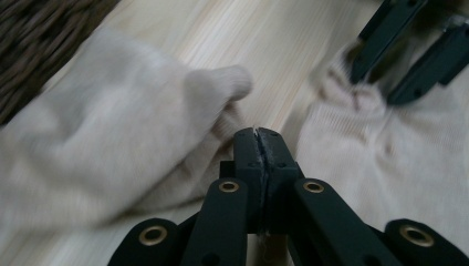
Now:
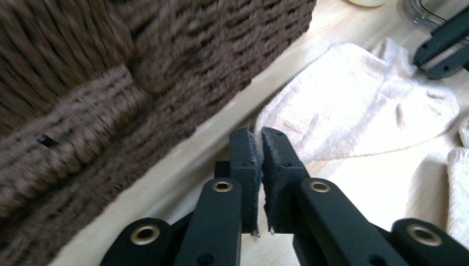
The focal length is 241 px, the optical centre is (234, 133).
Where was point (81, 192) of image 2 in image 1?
out of view
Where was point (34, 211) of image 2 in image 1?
out of view
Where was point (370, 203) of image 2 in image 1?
hidden
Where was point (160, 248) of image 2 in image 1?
on the gripper
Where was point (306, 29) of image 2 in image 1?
out of view
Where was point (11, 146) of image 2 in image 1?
out of view
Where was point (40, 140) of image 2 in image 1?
out of view
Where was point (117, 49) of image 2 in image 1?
moved
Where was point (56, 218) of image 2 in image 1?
out of view
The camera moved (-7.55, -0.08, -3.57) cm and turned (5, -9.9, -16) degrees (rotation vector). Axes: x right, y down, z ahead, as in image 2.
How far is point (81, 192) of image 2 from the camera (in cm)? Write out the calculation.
Same point in image 1: out of view, so can't triangulate
Estimated depth ≈ 11.2 cm
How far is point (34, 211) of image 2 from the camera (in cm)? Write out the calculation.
Same point in image 1: out of view, so can't triangulate
Estimated depth ≈ 9.8 cm
